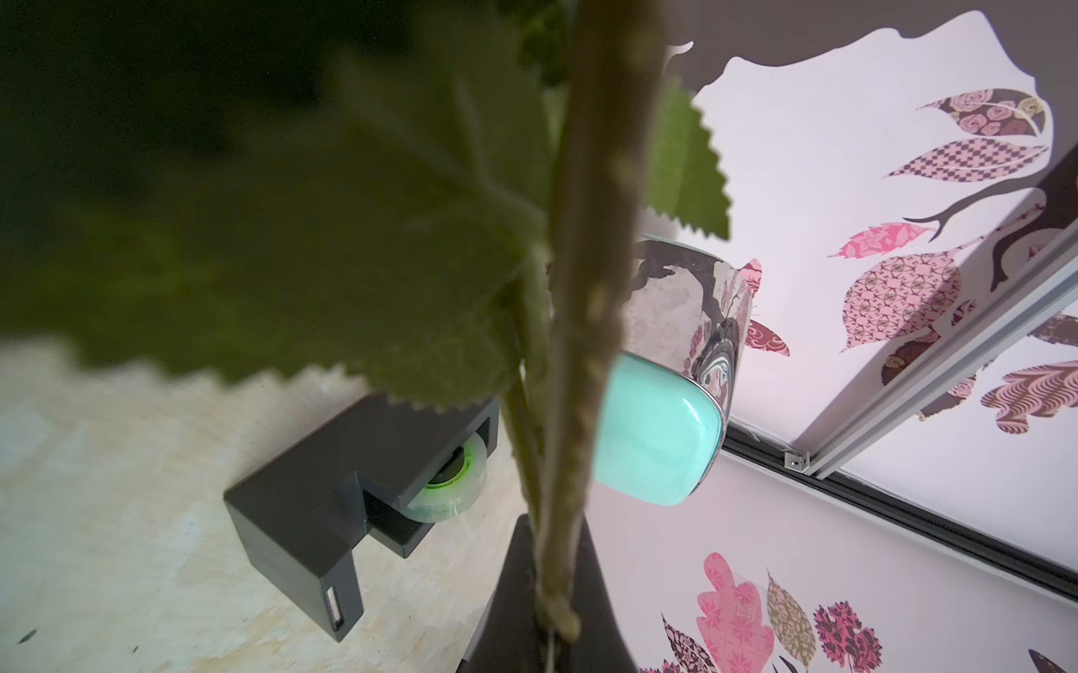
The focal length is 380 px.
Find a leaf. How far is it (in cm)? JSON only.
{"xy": [974, 160], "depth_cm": 32.9}
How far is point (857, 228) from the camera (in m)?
0.412
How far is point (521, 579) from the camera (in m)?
0.073
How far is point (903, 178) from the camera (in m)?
0.362
